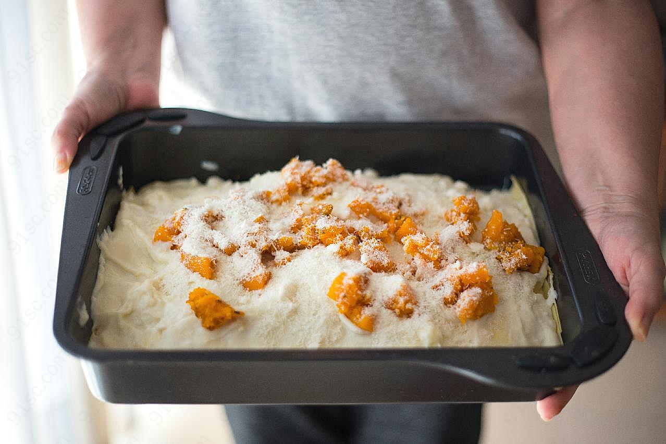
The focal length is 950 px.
Longest visible extent of the orange sweet potato chunk near column 510, row 245? Tell me briefly.
Maybe 5.0 cm.

What distance is the orange sweet potato chunk near column 510, row 245 from the camera at? Tell me briefly.
About 68.2 cm from the camera.

